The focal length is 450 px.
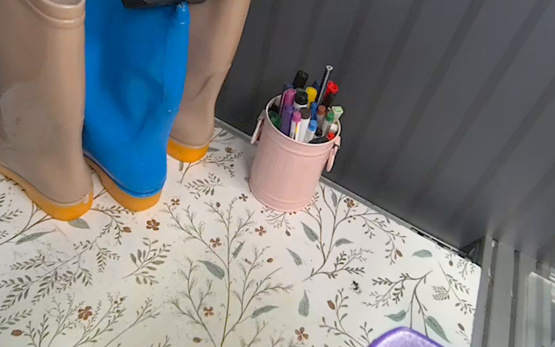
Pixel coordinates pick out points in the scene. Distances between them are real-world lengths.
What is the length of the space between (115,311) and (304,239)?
0.25 meters

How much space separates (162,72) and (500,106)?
0.41 m

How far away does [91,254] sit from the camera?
487 mm

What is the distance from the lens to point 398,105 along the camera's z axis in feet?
2.06

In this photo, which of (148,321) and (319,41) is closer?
(148,321)

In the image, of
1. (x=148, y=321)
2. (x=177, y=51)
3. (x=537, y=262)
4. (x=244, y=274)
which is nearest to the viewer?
(x=177, y=51)

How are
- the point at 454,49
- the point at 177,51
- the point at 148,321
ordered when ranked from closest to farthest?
the point at 177,51
the point at 148,321
the point at 454,49

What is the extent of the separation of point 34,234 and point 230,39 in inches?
11.92

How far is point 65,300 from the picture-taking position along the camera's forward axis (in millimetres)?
443

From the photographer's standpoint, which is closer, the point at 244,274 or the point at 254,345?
the point at 254,345

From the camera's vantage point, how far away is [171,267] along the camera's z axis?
1.660ft

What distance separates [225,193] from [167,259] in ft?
0.42

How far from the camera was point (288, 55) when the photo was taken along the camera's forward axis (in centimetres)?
65.2

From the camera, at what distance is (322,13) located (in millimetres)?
598

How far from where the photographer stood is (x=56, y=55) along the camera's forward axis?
349mm

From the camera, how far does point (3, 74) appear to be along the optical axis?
1.362 feet

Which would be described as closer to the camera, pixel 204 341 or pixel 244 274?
pixel 204 341

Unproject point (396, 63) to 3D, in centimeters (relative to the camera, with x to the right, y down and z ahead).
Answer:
(14.8, -13.2, 59.6)

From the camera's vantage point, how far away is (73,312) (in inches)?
17.26

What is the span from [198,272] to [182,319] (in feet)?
0.19

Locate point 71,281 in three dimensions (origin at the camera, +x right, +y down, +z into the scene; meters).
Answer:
(-0.221, 0.108, 0.459)

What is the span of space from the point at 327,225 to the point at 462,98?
8.85 inches

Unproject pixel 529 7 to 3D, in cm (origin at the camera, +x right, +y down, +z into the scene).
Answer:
(26.2, -16.5, 50.8)
